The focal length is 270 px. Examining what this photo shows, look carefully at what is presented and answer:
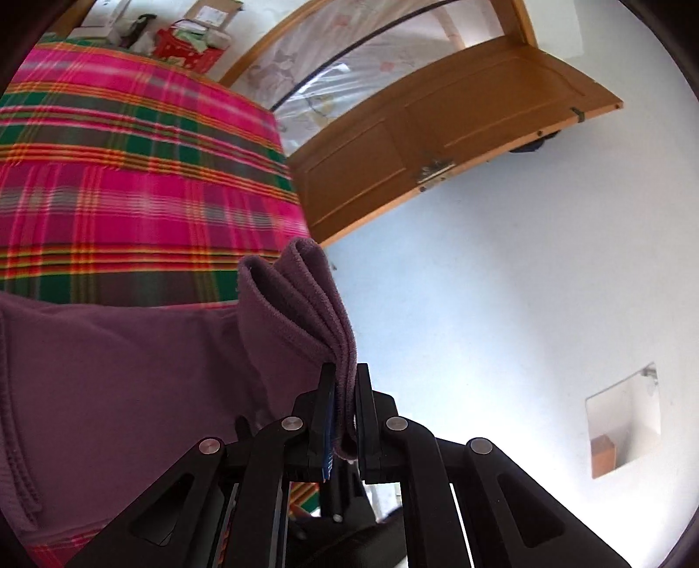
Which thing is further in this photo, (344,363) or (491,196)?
(491,196)

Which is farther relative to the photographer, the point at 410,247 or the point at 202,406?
the point at 410,247

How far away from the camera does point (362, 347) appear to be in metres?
1.45

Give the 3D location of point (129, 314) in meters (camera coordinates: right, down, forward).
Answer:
(-0.185, 0.012, 0.177)

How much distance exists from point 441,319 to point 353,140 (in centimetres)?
110.5

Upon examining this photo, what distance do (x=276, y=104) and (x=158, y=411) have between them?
188.2 centimetres

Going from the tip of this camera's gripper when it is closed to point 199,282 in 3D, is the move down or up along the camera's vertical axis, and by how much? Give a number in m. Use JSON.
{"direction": "up", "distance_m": 0.054}

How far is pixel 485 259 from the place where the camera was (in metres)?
1.13

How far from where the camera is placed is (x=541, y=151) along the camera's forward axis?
3.092 feet

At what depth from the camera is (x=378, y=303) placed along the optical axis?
55.79 inches

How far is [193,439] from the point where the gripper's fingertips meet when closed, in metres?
0.17

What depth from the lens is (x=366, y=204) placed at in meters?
1.15

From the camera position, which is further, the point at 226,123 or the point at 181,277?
the point at 226,123

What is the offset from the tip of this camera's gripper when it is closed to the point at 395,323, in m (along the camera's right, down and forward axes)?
(0.235, 0.080, 1.229)

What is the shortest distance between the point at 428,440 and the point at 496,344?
1.22 m

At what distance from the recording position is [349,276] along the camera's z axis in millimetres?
1529

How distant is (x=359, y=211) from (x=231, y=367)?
1.04 metres

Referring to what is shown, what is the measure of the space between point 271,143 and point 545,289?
116.3 cm

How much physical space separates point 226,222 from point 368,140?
1.28 m

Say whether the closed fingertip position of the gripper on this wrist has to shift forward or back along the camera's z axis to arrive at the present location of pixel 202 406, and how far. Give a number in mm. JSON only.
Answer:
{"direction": "forward", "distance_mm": 73}

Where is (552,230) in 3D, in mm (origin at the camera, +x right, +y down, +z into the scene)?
(914, -317, 944)

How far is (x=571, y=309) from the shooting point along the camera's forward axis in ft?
2.94

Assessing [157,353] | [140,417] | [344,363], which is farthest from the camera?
[157,353]

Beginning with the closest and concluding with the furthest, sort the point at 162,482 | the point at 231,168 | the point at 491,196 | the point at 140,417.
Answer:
the point at 162,482, the point at 140,417, the point at 231,168, the point at 491,196

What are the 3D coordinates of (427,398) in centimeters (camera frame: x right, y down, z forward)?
(39.1, 48.5, 126.1)

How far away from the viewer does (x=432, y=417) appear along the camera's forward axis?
1.24 metres

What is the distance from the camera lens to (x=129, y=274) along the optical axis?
0.657 ft
